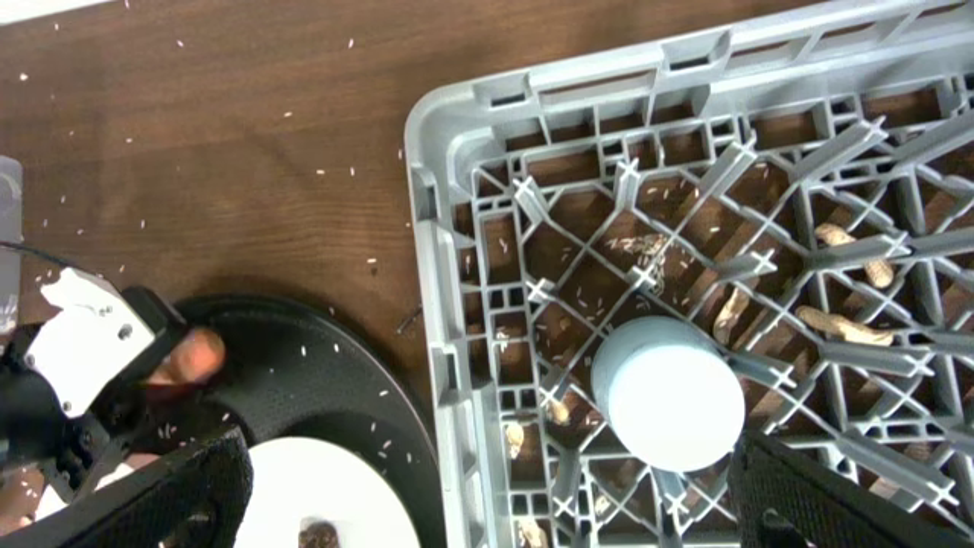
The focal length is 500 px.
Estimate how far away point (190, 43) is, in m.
0.432
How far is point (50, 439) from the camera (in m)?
0.284
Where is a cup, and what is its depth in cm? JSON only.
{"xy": [668, 390], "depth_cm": 21.4}
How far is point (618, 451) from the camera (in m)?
0.305
